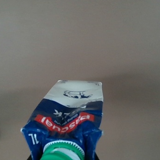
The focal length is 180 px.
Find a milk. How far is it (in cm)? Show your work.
Pixel: (65, 132)
Edges: (26, 140), (97, 142)
Apparent size = sqrt((97 - 26)**2 + (142 - 140)**2) = 71 px
Actual size ~ 4.6 cm
Distance from the camera = focal length * actual size / apparent size = 180 * 4.6 / 71 = 11.7 cm
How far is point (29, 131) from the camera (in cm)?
11.4
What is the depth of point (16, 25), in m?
0.478
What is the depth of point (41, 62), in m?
0.504
